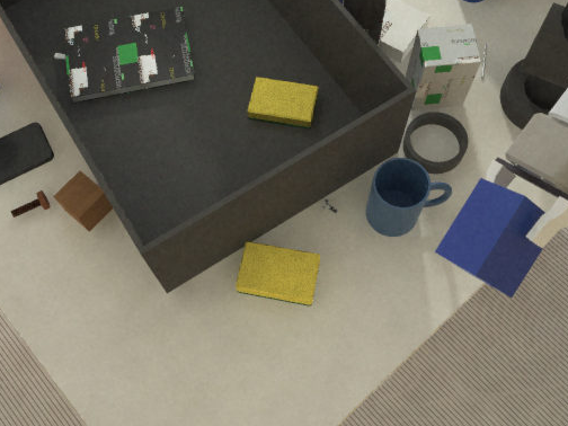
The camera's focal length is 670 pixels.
Distance (point (6, 355), the bolt @ (33, 204)): 0.849 meters
depth of point (380, 59): 0.873 meters
straight-line distance point (273, 125) to point (532, 293): 0.980 meters
true distance point (284, 337) to the box @ (400, 28): 0.518 meters
